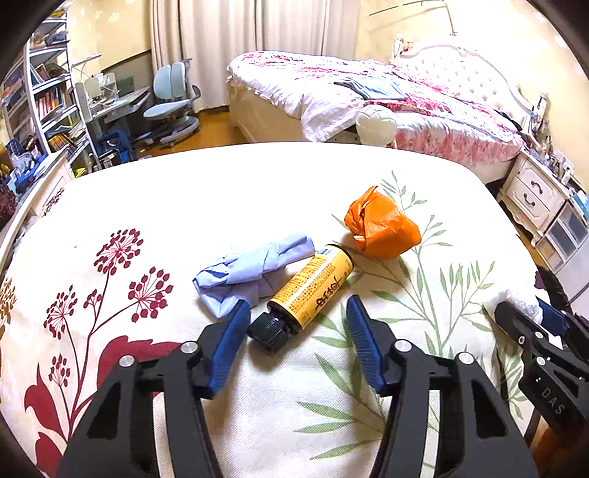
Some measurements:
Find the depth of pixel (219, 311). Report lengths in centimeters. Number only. 11.6
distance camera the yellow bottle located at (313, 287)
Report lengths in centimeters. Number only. 11.3
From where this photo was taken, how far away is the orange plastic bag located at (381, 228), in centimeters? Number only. 11.9
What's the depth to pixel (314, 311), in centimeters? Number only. 11.2
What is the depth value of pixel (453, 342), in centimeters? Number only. 11.0
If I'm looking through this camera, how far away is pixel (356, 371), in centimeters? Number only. 10.3
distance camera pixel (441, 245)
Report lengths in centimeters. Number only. 16.2
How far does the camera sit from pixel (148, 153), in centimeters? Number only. 160.1
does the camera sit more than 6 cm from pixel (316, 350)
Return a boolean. True
